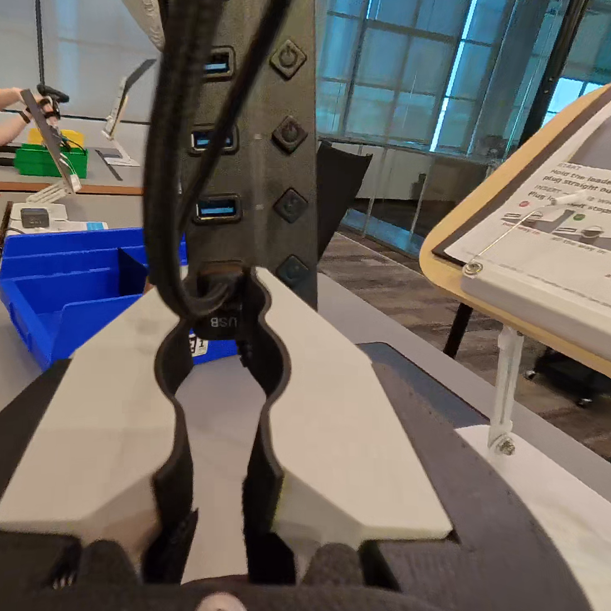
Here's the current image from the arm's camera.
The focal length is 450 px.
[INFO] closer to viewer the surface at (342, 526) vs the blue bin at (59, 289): The surface at (342, 526).
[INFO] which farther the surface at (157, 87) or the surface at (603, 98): The surface at (603, 98).
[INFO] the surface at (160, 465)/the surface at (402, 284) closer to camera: The surface at (160, 465).
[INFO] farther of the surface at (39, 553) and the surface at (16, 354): The surface at (16, 354).
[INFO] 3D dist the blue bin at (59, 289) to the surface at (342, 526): 0.56 meters.
